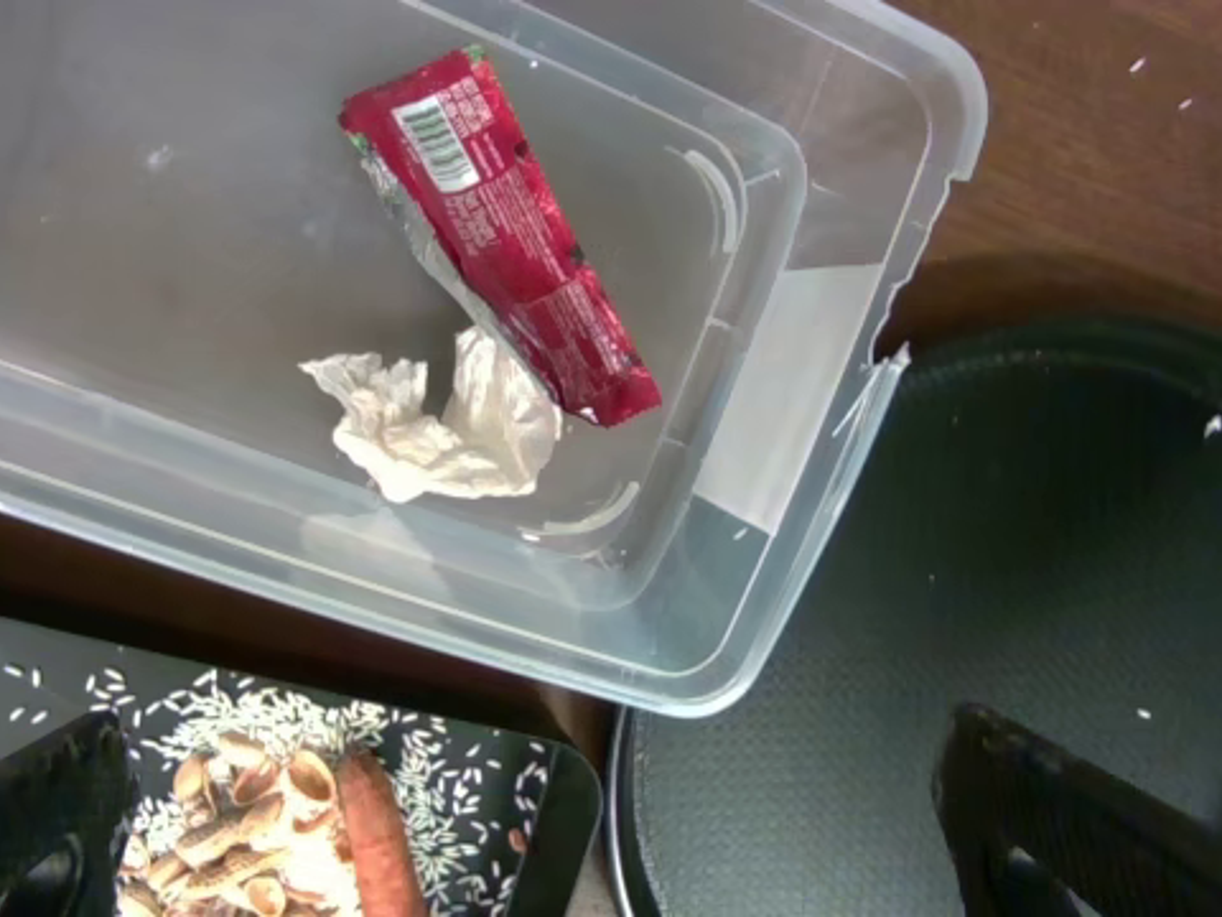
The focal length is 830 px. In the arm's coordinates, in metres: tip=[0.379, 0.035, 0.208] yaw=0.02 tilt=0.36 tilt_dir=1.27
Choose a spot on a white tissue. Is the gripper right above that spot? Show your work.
White tissue: at (469, 457)
Going straight down, the gripper lands at: (473, 498)
Gap right in the image ~ -0.001 m
Gap up in the image ~ 0.013 m
Image right, in the arm's axes = (cos(yaw), sin(yaw)) = (cos(0.02), sin(0.02)) = (1.000, 0.020)
Image up, in the arm's axes = (-sin(yaw), cos(yaw)) = (-0.020, 1.000)
Move = gap right * image right + gap up * image up = -0.001 * (1.000, 0.020) + 0.013 * (-0.020, 1.000) = (-0.001, 0.013) m
Target = tip + move = (0.379, 0.035) + (-0.001, 0.013) = (0.378, 0.048) m
Distance to move = sqrt((-0.001)**2 + 0.013**2) = 0.013 m
Lined up (within 0.02 m)? 0.013 < 0.02, so yes
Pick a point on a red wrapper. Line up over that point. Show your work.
Red wrapper: at (434, 128)
Going straight down, the gripper lands at: (473, 498)
Gap right in the image ~ -0.013 m
Gap up in the image ~ 0.120 m
Image right, in the arm's axes = (cos(yaw), sin(yaw)) = (cos(0.02), sin(0.02)) = (1.000, 0.020)
Image up, in the arm's axes = (-sin(yaw), cos(yaw)) = (-0.020, 1.000)
Move = gap right * image right + gap up * image up = -0.013 * (1.000, 0.020) + 0.120 * (-0.020, 1.000) = (-0.015, 0.120) m
Target = tip + move = (0.379, 0.035) + (-0.015, 0.120) = (0.364, 0.155) m
Distance to move = sqrt((-0.015)**2 + 0.120**2) = 0.121 m
Lined up to begin with (within 0.02 m)? 0.121 >= 0.02, so no
